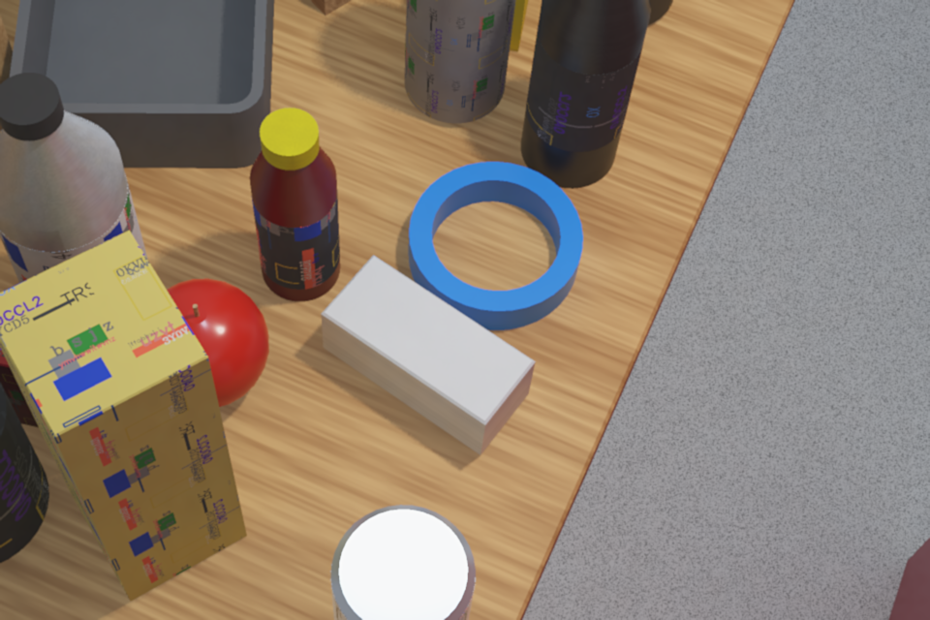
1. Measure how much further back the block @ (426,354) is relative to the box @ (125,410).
20.3 cm
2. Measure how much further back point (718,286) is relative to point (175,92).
91.1 cm
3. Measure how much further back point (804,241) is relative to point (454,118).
95.7 cm
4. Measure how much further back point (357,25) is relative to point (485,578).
17.4 cm
